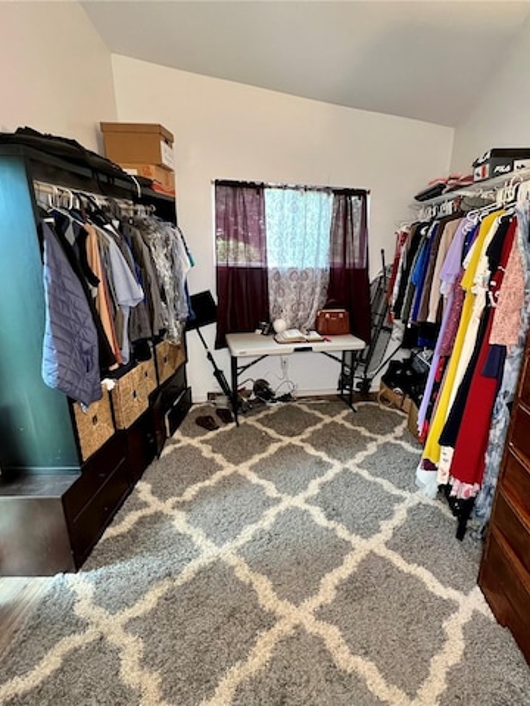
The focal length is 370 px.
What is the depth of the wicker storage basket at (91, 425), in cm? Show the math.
Endpoints: (75, 403), (84, 461)
Actual span ≈ 28.3 cm
Span in pixels = √((84 − 75)² + (461 − 403)²) = 59 px
Distance = focal length × actual span / span in pixels = 370 × 28.3 / 59 = 177.5 cm
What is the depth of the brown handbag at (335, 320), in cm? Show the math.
Endpoints: (315, 322), (349, 322)
Actual span ≈ 30.4 cm
Span in pixels = 349 − 315 = 34 px
Distance = focal length × actual span / span in pixels = 370 × 30.4 / 34 = 330.8 cm
